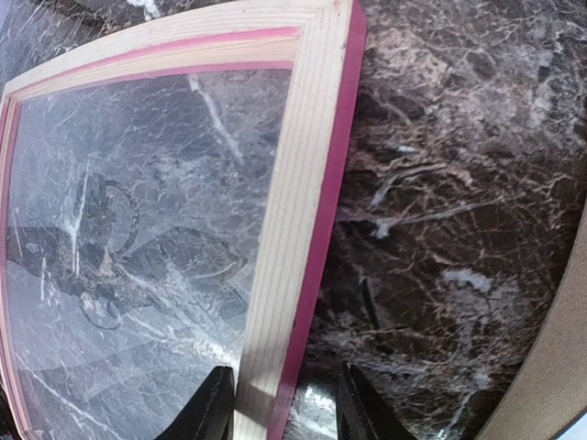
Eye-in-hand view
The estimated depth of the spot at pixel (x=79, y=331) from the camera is 16 centimetres.
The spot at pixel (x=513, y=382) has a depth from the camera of 7 centimetres.
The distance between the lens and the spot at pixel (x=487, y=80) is 8 centimetres.
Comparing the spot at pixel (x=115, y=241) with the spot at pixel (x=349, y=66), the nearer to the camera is the spot at pixel (x=349, y=66).
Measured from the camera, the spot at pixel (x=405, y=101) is 9 centimetres away.
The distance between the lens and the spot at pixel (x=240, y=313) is 11 centimetres.
